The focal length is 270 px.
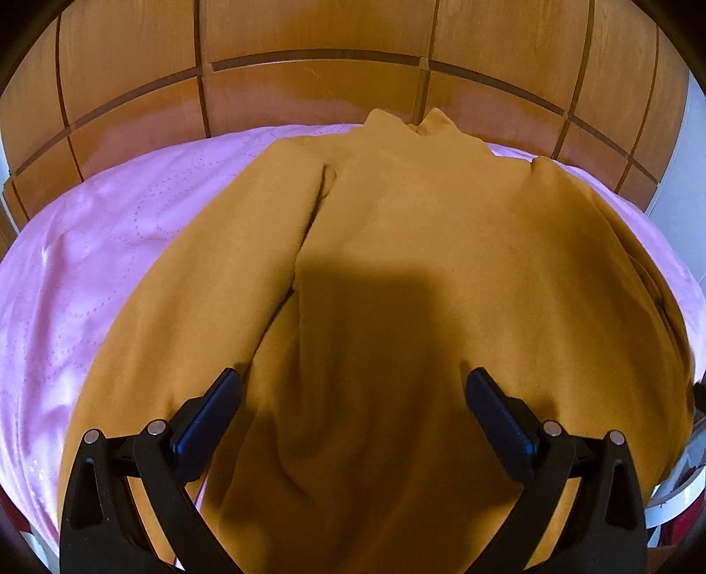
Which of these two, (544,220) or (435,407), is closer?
(435,407)

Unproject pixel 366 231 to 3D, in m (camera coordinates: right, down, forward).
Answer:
(0.012, -0.041, 0.174)

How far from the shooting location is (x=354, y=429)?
0.10 meters

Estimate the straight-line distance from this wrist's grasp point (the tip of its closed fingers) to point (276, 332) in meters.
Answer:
0.04

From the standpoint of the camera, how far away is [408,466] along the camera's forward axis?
0.304 feet

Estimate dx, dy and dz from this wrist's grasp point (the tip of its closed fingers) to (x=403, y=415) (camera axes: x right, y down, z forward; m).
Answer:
(0.024, 0.017, -0.023)

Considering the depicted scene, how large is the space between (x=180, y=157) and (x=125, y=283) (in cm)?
23.8

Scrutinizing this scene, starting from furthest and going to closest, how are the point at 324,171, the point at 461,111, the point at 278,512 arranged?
the point at 461,111
the point at 324,171
the point at 278,512

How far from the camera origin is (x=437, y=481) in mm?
86

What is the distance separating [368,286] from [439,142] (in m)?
0.25

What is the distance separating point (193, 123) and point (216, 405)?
0.52m

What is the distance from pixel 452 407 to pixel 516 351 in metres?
0.05

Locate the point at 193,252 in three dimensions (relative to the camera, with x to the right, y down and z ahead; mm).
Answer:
(-103, -28, 159)

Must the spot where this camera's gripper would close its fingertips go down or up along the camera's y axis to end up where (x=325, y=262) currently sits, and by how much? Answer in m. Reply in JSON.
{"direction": "up", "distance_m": 0.052}

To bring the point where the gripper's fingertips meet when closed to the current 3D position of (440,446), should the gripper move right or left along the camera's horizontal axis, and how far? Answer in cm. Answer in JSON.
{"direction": "right", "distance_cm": 3.9}

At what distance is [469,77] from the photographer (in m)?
0.34

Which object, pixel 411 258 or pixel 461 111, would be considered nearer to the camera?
pixel 411 258

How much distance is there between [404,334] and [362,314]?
23 mm

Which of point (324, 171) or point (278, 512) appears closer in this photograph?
point (278, 512)

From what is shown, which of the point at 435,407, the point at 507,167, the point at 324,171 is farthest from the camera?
the point at 507,167

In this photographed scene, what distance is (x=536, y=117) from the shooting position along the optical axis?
38.7cm

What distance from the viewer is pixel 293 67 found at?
1.072 feet

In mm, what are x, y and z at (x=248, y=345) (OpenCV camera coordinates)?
(-50, 25, 128)

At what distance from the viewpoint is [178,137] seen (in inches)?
14.98

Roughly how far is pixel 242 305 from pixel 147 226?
0.578 feet

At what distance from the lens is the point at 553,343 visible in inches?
4.85

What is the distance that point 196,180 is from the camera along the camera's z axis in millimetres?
256
